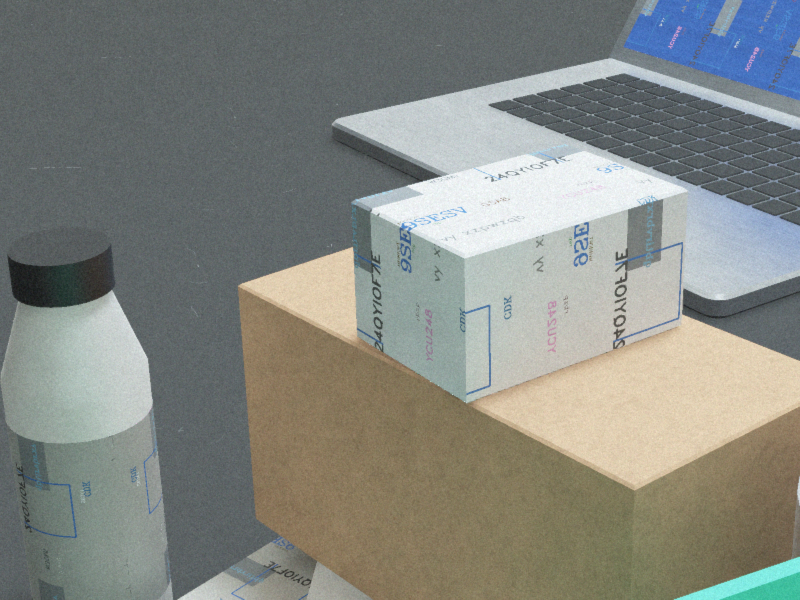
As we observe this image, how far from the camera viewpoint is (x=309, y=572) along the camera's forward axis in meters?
0.500

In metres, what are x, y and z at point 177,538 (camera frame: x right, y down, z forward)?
(-0.079, 0.085, 0.556)

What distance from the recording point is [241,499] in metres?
0.579

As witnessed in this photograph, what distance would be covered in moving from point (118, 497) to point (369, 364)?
95 mm

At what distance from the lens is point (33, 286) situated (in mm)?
448

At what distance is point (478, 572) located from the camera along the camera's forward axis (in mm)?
421

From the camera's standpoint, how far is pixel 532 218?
406 millimetres

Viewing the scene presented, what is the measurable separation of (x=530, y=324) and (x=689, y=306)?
32.9 cm

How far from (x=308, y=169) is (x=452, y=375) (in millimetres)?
526

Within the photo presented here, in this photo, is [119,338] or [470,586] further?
[119,338]

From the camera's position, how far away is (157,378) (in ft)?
2.207

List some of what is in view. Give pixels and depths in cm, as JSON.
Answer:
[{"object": "bottle", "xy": [81, 426], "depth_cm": 45.8}]

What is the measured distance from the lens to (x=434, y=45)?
3.818 feet

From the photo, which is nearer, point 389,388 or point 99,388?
point 389,388

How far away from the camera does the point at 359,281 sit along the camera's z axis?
1.411 feet

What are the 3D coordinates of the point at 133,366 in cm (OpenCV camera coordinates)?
(-7.9, 2.0, 46.6)

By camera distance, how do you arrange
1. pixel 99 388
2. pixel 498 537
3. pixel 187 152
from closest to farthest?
pixel 498 537 < pixel 99 388 < pixel 187 152

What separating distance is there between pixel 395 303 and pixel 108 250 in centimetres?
9.4
